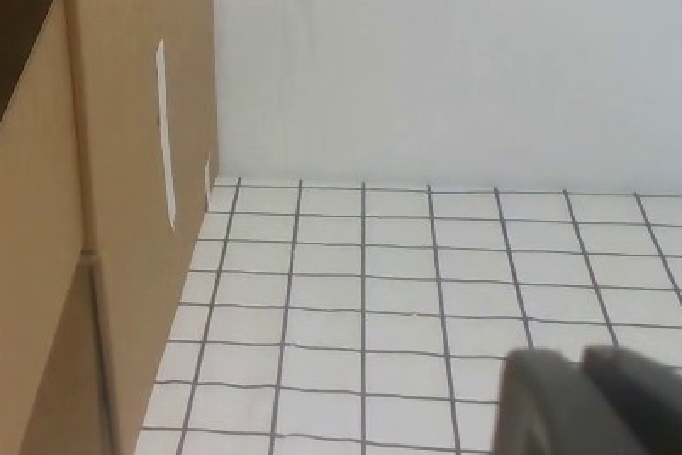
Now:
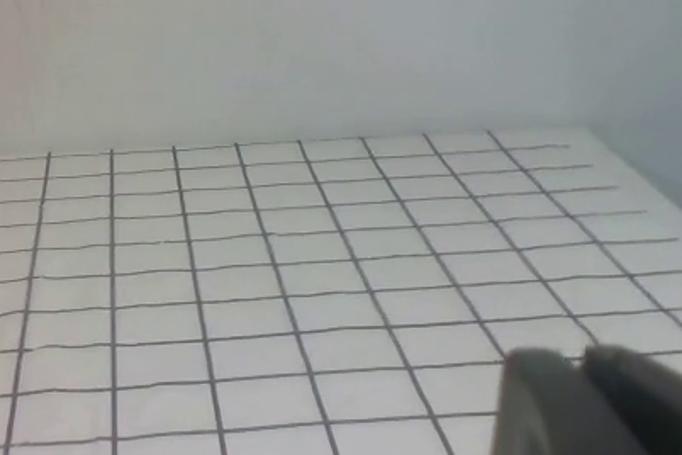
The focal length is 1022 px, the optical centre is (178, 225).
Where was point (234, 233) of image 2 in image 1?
[492, 312]
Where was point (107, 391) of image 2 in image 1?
out of view
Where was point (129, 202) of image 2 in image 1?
[381, 257]
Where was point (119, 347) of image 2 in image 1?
[370, 445]
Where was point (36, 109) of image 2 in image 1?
[292, 139]
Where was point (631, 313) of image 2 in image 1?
out of view
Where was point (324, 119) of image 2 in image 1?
[597, 173]
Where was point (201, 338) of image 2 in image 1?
[453, 448]
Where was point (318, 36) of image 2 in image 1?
[602, 90]
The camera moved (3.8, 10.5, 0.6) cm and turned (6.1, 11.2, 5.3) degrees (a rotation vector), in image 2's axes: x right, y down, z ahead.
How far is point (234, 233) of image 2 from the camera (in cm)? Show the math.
Match in image 1: (492, 312)
Lens distortion: small
Without the rotation = (492, 312) rotated by (-6.1, -11.2, -5.3) degrees = (297, 398)
Shift in y = 398 − 233 = 165 px
Pixels from centre = 398 − 225 = 173 px
Depth = (focal length × move down − pixels from centre × move ahead) ÷ shift = (1022 × 10.5 − 173 × 0.6) ÷ 165 = (10731 − 103.8) ÷ 165 = 10627.2 ÷ 165 = 64.4 cm
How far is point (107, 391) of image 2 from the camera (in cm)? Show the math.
Match in image 1: out of view, so can't triangulate
Depth ≈ 49.4 cm
